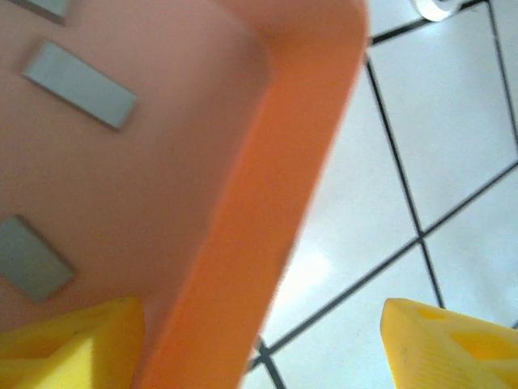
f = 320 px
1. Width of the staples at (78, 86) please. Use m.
0.012 m.
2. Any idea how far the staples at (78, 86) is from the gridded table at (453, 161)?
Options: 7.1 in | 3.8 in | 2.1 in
7.1 in
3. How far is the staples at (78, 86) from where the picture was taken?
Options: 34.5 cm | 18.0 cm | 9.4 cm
9.4 cm
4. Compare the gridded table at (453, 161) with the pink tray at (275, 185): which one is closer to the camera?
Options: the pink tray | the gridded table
the pink tray
